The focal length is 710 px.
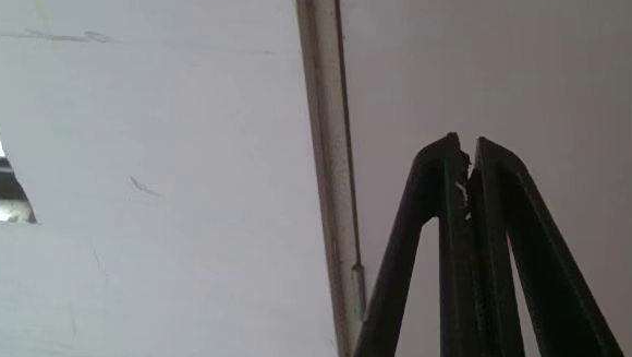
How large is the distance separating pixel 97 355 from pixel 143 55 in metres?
0.589

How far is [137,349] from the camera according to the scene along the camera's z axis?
44.14 inches

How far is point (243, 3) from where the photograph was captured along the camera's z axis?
70.2 cm

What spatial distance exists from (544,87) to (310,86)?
0.241 meters

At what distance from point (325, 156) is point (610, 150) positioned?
0.317 meters

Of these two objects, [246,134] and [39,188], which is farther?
[39,188]

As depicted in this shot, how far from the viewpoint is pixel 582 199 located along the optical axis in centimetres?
77.3

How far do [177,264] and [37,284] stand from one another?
240mm

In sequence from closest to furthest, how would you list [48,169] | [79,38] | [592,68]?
[592,68] → [79,38] → [48,169]

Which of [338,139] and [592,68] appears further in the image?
[338,139]

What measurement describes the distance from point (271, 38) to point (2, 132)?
376mm

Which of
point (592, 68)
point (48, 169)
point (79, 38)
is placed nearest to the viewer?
point (592, 68)

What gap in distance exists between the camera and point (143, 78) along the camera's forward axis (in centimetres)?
78.8

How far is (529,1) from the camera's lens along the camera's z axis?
651 millimetres

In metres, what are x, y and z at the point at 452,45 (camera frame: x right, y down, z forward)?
(0.137, -0.133, 0.702)

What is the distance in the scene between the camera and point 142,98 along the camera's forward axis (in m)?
0.806

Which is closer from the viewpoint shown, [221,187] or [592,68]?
[592,68]

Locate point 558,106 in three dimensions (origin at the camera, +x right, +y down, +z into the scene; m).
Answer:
(0.250, -0.075, 0.710)

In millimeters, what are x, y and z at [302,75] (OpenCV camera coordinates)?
(-13, -105, 737)

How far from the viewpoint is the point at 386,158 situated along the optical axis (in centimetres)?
81.4

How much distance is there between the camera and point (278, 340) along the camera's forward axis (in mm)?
1024

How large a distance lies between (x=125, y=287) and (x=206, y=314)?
0.388ft

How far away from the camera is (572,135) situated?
72.5cm
